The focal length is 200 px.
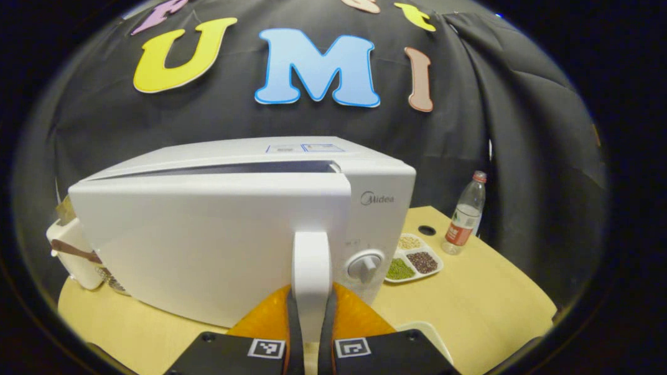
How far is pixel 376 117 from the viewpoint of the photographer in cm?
58.0

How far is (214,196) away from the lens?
11.0 centimetres

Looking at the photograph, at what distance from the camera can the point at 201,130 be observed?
1.433ft

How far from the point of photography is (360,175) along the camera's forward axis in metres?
0.148

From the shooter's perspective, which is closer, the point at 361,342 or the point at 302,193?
the point at 361,342

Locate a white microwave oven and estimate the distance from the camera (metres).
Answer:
(237, 230), 0.121 metres

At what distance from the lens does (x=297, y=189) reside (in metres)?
0.119

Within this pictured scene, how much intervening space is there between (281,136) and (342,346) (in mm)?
543

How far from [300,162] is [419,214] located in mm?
562

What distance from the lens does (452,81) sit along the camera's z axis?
1.949 ft

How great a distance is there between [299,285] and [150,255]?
156 mm

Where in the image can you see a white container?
(81, 272)

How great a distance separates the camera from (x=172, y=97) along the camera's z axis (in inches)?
14.28

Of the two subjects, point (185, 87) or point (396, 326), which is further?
point (185, 87)

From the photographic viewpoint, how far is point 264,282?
14.0 centimetres

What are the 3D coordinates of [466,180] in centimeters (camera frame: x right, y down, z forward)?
(59.9, -4.4, 74.8)

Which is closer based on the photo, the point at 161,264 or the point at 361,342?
the point at 361,342

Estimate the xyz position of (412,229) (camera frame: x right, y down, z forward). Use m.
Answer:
(0.221, 0.127, 0.513)

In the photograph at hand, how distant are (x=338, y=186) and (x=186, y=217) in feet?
0.359
